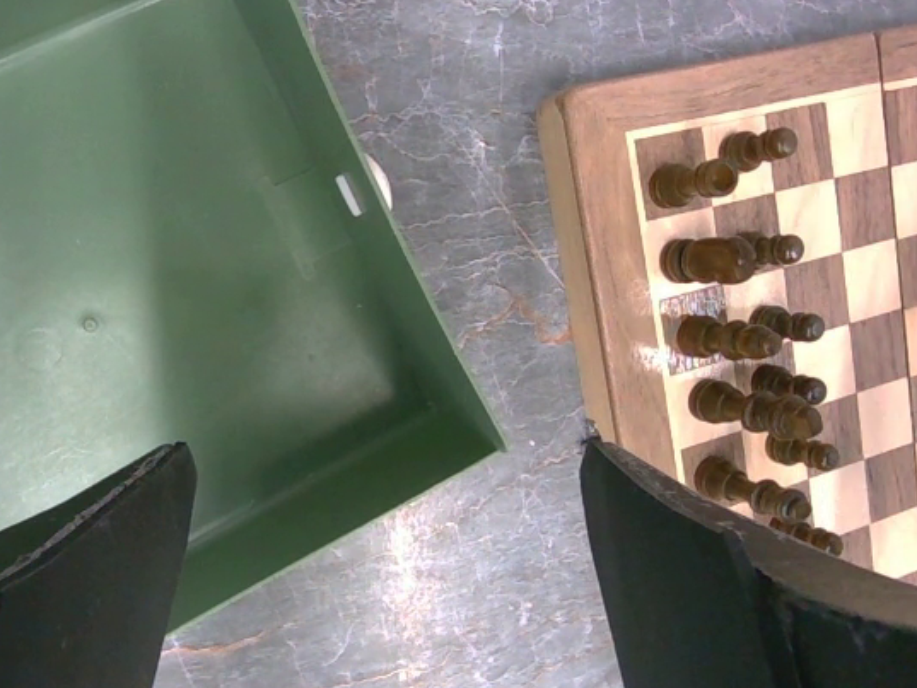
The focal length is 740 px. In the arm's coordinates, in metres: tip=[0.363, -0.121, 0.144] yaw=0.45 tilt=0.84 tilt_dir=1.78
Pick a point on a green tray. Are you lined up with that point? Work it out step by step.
Green tray: pixel (29, 267)
Going straight down, the gripper lands at: (298, 392)
Offset right in the image: about -0.091 m
Offset up in the image: about 0.045 m
Image right, in the arm's axes = (cos(yaw), sin(yaw)) = (cos(0.45), sin(0.45)) = (0.900, 0.435)
Image up, in the arm's axes = (-sin(yaw), cos(yaw)) = (-0.435, 0.900)
Move = offset right * image right + offset up * image up = -0.091 * (0.900, 0.435) + 0.045 * (-0.435, 0.900) = (-0.101, 0.001) m
Target = tip + move = (0.363, -0.121) + (-0.101, 0.001) = (0.262, -0.120) m
Length of the move = sqrt((-0.101)^2 + 0.001^2) = 0.101 m
Lined up (within 0.02 m)? 0.101 >= 0.02, so no
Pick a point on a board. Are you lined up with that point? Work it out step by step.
Board: pixel (904, 207)
Going straight down, the gripper lands at: (298, 392)
Offset right in the image: about 0.253 m
Offset up in the image: about 0.075 m
Image right, in the arm's axes = (cos(yaw), sin(yaw)) = (cos(0.45), sin(0.45)) = (0.900, 0.435)
Image up, in the arm's axes = (-sin(yaw), cos(yaw)) = (-0.435, 0.900)
Move = offset right * image right + offset up * image up = 0.253 * (0.900, 0.435) + 0.075 * (-0.435, 0.900) = (0.195, 0.178) m
Target = tip + move = (0.363, -0.121) + (0.195, 0.178) = (0.558, 0.057) m
Length of the move = sqrt(0.195^2 + 0.178^2) = 0.264 m
Lined up (within 0.02 m)? 0.264 >= 0.02, so no
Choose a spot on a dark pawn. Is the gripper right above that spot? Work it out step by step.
Dark pawn: pixel (784, 501)
Going straight down, the gripper lands at: (298, 392)
Offset right in the image: about 0.194 m
Offset up in the image: about -0.046 m
Image right, in the arm's axes = (cos(yaw), sin(yaw)) = (cos(0.45), sin(0.45)) = (0.900, 0.435)
Image up, in the arm's axes = (-sin(yaw), cos(yaw)) = (-0.435, 0.900)
Move = offset right * image right + offset up * image up = 0.194 * (0.900, 0.435) + (-0.046) * (-0.435, 0.900) = (0.195, 0.043) m
Target = tip + move = (0.363, -0.121) + (0.195, 0.043) = (0.558, -0.078) m
Length of the move = sqrt(0.195^2 + 0.043^2) = 0.200 m
Lined up (within 0.02 m)? 0.200 >= 0.02, so no
